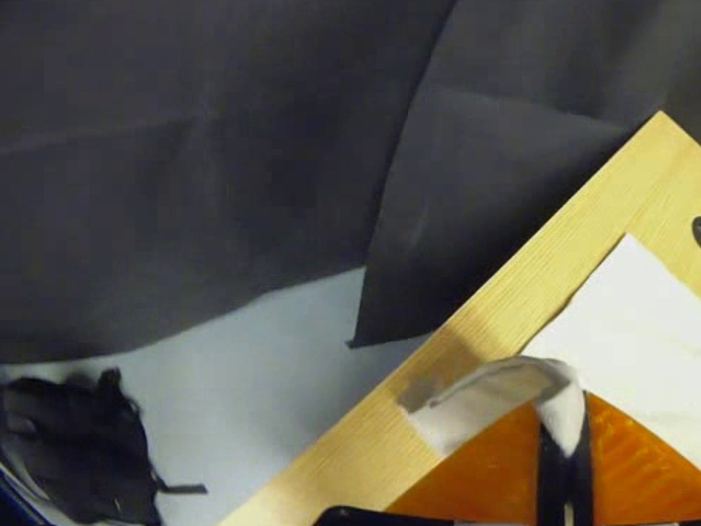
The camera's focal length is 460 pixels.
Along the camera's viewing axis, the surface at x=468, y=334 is 30.3 cm out.
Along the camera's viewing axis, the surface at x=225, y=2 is 29.1 cm out.
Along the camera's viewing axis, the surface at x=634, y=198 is 37.2 cm out.
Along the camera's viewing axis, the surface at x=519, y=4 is 29.0 cm out.
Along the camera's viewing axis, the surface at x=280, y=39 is 33.7 cm out.
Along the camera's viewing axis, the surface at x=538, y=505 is 8.1 cm out.
